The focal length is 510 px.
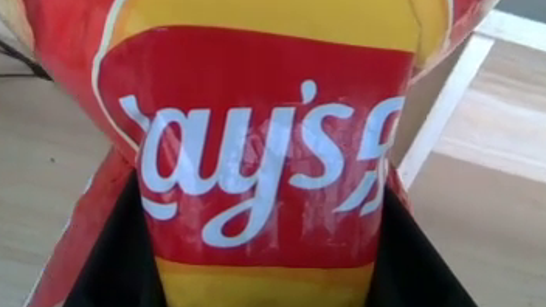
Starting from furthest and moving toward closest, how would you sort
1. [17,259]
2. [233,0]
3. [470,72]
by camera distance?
[470,72]
[17,259]
[233,0]

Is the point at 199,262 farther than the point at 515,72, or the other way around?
the point at 515,72

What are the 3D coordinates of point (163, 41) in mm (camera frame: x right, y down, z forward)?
(-14, -15, 65)

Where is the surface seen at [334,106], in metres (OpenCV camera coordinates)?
(0.008, -0.006, 0.068)

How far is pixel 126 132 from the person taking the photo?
0.237 ft

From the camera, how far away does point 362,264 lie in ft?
0.249

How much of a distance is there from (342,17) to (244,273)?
0.122ft

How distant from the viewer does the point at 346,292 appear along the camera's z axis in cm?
7.6

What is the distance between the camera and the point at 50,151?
0.384 metres

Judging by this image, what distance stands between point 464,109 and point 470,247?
0.149 m

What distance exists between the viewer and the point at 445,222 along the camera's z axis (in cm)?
44.2

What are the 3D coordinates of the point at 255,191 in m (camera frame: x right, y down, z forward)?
(-0.003, 0.005, 0.069)

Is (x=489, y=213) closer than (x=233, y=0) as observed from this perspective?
No

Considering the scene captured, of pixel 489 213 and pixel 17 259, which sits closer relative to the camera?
pixel 17 259

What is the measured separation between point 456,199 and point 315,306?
0.428 m

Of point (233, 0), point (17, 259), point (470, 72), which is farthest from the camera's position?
point (470, 72)

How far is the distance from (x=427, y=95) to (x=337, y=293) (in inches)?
14.71

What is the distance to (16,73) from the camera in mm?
459

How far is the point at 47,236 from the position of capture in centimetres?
31.6

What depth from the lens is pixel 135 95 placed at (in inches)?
2.67

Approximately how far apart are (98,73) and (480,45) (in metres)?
0.365

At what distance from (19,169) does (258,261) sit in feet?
1.118

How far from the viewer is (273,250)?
72mm
